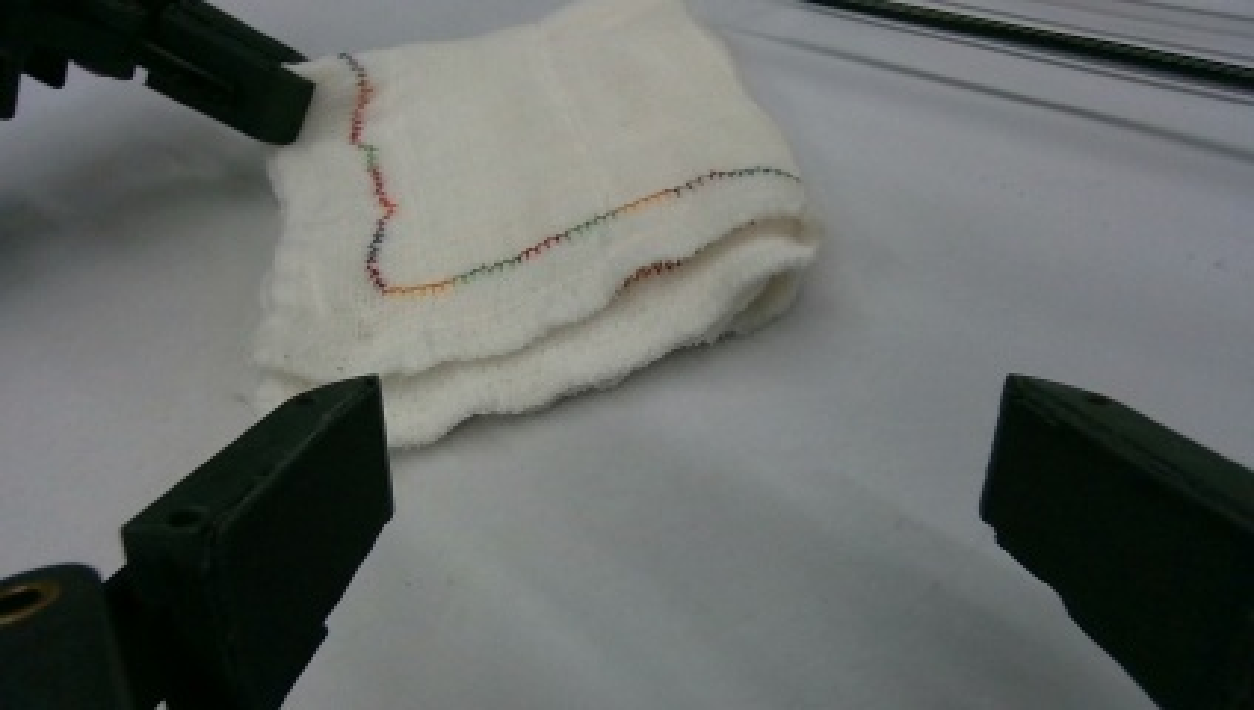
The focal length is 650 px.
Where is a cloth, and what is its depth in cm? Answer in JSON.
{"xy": [536, 178], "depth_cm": 17.2}
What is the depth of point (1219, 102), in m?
0.165
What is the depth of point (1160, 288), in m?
0.140
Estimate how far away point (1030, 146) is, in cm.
16.9
